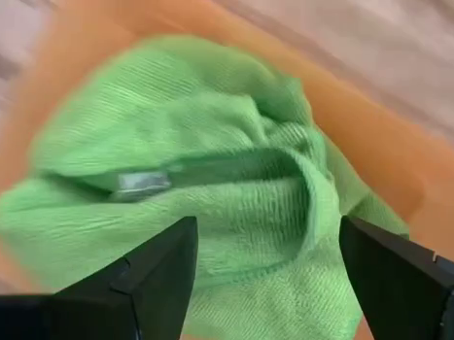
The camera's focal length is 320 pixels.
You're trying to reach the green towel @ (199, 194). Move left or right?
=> Confirmed: left.
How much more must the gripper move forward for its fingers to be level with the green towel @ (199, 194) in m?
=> Looks like 0.029m.
